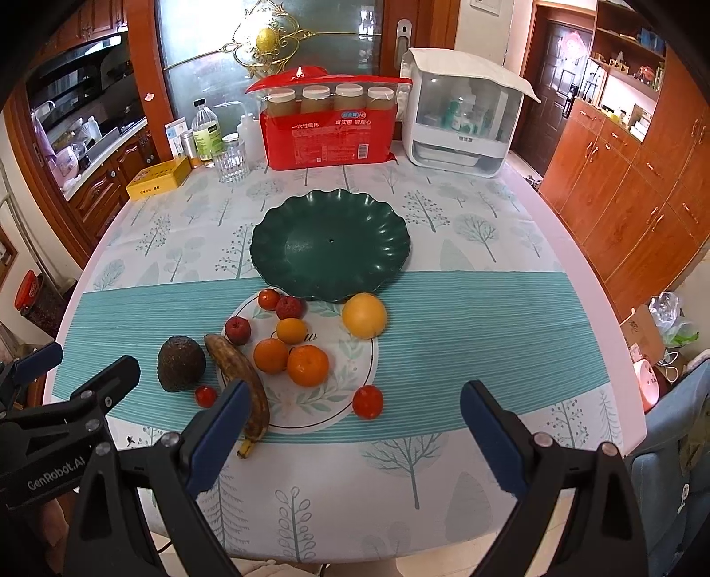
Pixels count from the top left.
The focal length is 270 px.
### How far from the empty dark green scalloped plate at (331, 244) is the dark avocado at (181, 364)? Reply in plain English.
Straight-line distance, the dark avocado to the empty dark green scalloped plate: 10.8 in.

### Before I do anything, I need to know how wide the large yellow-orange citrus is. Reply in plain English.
A gripper closing on the large yellow-orange citrus needs an opening of about 2.0 in.

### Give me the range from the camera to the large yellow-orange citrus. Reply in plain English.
In this image, the depth of the large yellow-orange citrus is roughly 11.9 in.

